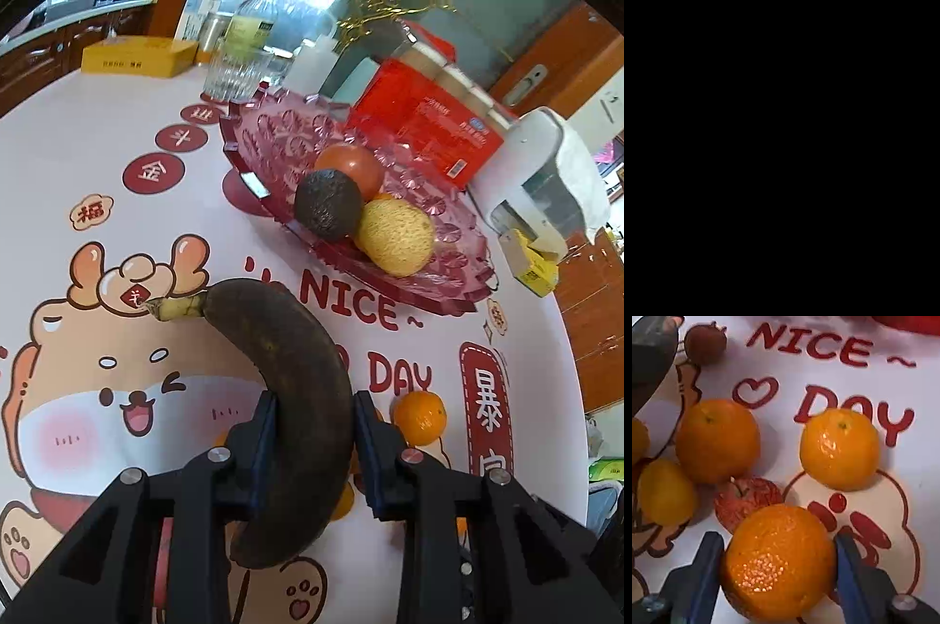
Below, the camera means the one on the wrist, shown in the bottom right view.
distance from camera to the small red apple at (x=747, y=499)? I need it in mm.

144 mm.

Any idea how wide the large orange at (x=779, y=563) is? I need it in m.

0.040 m.

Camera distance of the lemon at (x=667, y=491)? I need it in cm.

15.2 cm.

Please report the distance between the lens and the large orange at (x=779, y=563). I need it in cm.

10.1 cm.

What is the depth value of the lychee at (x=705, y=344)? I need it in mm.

215 mm.

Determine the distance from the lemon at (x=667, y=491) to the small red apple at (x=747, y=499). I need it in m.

0.041 m.

